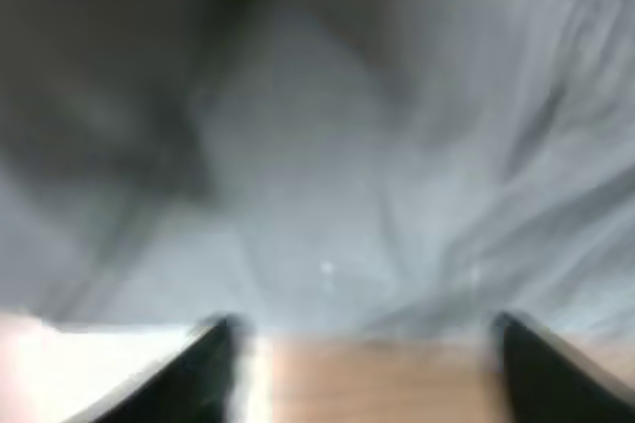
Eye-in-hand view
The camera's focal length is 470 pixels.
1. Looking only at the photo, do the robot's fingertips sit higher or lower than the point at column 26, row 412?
higher
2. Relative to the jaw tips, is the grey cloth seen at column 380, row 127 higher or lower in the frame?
higher
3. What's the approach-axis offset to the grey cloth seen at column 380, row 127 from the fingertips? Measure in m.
0.110
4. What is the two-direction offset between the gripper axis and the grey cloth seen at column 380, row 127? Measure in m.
0.005 right / 0.003 up
